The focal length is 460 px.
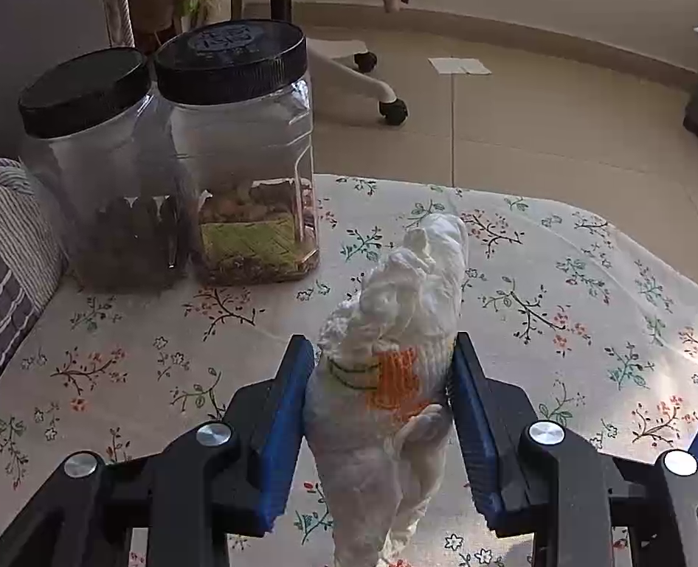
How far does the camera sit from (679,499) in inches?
2.07

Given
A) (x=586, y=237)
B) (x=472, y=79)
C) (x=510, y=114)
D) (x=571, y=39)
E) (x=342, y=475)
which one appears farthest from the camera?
(x=571, y=39)

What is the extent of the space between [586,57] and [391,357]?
176.0 cm

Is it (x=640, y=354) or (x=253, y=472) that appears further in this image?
(x=640, y=354)

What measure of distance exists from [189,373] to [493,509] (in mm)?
241

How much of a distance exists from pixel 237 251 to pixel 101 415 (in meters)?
0.145

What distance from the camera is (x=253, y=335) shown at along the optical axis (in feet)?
0.957

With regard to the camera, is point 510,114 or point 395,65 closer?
point 510,114

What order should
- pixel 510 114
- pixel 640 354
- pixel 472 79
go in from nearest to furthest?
pixel 640 354 < pixel 510 114 < pixel 472 79

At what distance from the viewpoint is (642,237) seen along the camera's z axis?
2.442 feet

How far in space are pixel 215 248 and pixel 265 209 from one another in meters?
0.046

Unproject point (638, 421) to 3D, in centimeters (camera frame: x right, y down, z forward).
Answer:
(18.2, 9.4, 24.0)

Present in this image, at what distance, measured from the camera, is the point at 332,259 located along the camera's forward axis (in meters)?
0.338

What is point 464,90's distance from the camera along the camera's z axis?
1122 mm

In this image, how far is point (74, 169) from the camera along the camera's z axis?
0.234 metres

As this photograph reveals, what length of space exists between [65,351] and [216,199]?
0.156 metres

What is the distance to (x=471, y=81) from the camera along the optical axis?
1171mm

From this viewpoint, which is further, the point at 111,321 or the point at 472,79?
the point at 472,79

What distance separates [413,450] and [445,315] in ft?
0.107

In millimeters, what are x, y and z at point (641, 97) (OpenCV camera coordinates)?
(982, -607, 1204)

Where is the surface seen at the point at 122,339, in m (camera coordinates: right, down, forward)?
(-0.156, 0.041, 0.285)

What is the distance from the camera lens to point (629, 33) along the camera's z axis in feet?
4.162

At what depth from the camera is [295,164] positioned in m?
0.268
